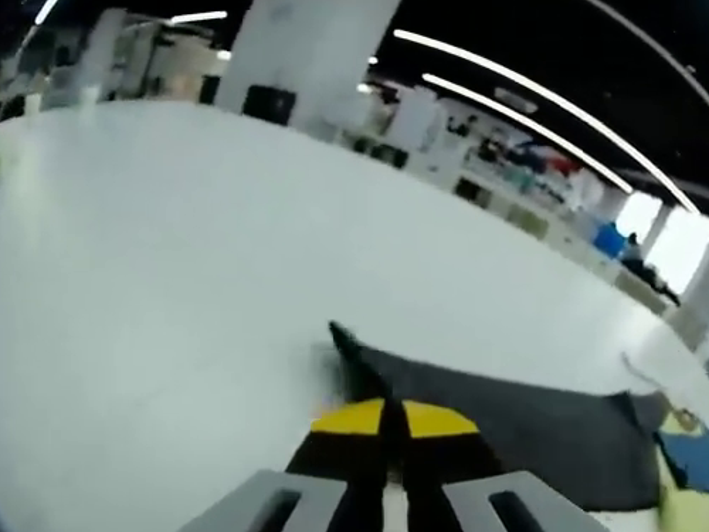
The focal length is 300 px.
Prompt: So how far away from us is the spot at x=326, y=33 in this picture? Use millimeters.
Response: 1769 millimeters.

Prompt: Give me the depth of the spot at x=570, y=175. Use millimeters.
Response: 4614 millimeters.

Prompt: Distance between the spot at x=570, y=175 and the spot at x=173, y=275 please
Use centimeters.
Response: 645.7 centimeters.

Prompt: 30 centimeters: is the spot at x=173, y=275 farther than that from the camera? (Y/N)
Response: N.

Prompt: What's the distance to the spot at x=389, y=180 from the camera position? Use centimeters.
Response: 68.5 centimeters.

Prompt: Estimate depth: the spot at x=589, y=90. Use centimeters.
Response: 265.9 centimeters.

